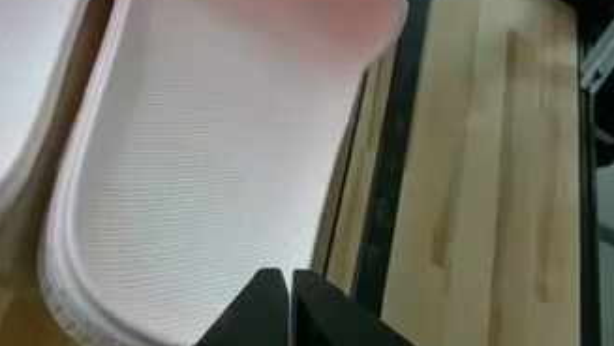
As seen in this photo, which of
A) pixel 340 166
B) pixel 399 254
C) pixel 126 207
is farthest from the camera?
pixel 399 254

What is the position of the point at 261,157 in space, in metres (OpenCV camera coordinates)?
(-0.014, -0.005, 0.188)

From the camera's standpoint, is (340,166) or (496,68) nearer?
(340,166)

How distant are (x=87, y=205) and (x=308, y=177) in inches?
2.86

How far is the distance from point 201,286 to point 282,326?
0.082 metres

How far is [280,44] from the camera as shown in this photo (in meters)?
0.209

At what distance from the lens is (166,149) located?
0.560 ft

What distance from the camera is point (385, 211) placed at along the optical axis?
0.199 meters

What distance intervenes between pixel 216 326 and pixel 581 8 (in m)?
0.749

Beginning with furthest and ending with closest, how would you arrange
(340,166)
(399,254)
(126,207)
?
(399,254)
(340,166)
(126,207)

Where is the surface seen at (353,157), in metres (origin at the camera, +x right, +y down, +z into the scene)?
(0.015, -0.005, 0.206)

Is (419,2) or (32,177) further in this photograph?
(419,2)

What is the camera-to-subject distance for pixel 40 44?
0.162 m

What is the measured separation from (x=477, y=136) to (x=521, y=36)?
162 millimetres

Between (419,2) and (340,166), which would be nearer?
(340,166)

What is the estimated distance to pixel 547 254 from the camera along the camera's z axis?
1.743 feet

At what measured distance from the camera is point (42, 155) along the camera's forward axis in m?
0.163

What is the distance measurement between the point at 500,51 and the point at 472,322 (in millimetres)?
284

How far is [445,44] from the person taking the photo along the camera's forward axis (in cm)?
57.3

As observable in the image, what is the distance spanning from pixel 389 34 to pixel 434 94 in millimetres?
327

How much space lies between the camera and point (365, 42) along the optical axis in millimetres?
219

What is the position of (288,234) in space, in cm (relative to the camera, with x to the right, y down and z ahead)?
(-0.6, 1.8, 18.2)

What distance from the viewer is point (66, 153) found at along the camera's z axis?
155 mm
